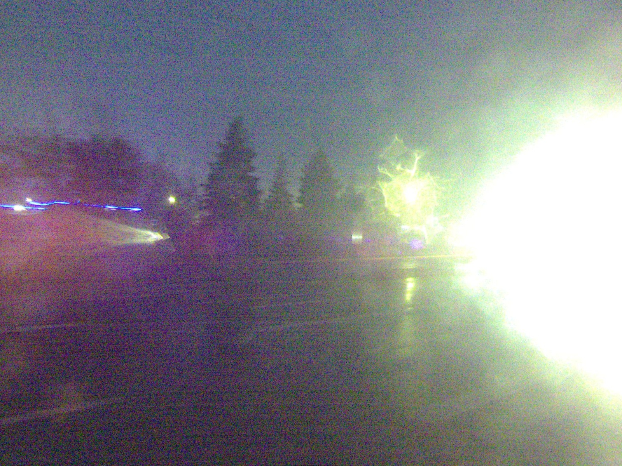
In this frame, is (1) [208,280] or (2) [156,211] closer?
(1) [208,280]

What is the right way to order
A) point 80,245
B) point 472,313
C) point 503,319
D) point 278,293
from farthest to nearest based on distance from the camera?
point 80,245, point 278,293, point 472,313, point 503,319

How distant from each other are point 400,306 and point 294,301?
2.27 metres

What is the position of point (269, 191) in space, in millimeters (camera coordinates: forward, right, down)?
(37948, -4151, -3987)

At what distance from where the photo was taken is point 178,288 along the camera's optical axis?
10.1m

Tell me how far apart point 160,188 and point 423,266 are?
638 inches

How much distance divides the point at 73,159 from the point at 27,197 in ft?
9.40

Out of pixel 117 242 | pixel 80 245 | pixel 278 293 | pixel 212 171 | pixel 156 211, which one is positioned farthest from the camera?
pixel 212 171

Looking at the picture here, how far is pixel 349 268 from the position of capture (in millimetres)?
14336

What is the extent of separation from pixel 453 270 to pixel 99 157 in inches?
746

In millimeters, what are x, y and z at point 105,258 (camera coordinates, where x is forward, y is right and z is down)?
(19858, -10740, 1262)

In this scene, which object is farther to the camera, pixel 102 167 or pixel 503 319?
pixel 102 167

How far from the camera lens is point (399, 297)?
29.6 feet

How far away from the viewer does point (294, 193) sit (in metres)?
41.1

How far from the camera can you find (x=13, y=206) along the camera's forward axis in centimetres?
1910

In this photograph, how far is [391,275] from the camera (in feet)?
47.3

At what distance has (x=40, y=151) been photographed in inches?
794

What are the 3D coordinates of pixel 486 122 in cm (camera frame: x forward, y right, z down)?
(135, 62, -37)

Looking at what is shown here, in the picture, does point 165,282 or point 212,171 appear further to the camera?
point 212,171

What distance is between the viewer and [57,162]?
20.6m

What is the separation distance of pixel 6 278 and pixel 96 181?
6299mm

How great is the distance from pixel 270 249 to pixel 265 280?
1431 centimetres

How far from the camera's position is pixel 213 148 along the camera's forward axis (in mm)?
35253
